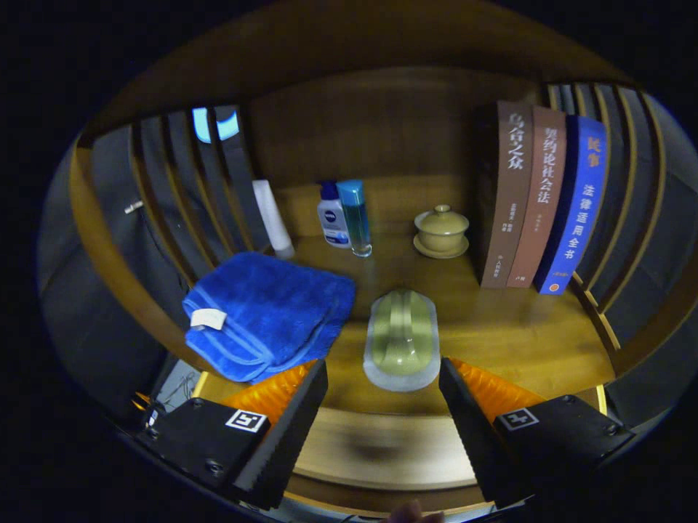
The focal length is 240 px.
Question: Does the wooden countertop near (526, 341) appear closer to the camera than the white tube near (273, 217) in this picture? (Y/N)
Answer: Y

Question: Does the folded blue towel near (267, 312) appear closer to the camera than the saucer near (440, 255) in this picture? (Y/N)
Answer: Y

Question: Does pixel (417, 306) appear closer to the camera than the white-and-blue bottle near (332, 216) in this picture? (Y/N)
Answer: Y

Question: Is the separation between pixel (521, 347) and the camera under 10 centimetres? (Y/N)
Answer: N

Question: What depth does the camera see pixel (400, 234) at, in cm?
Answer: About 42.8 centimetres

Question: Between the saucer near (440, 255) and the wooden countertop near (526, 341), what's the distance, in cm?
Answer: About 19.0 centimetres

